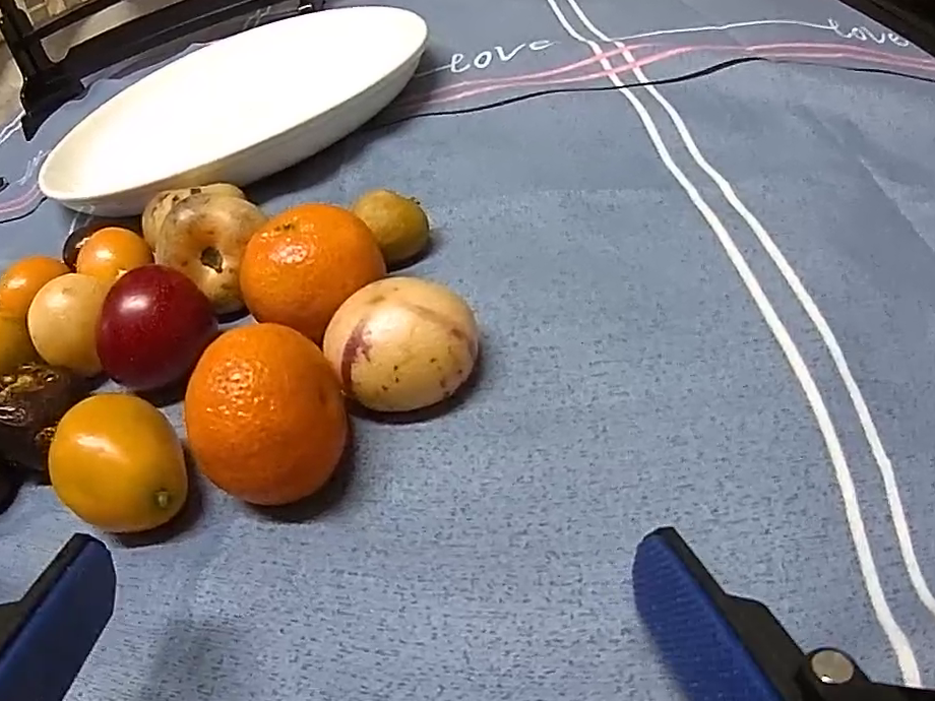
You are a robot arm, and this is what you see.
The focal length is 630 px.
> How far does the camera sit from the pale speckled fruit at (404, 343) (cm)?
Close to 15.6 cm.
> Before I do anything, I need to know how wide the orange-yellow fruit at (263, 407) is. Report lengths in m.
Approximately 0.038 m.
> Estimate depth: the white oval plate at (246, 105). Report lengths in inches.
15.2 in from the camera.
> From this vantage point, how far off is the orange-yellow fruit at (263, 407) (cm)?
Its depth is about 13.6 cm.
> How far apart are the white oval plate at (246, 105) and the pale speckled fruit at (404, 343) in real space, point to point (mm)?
About 297 mm.
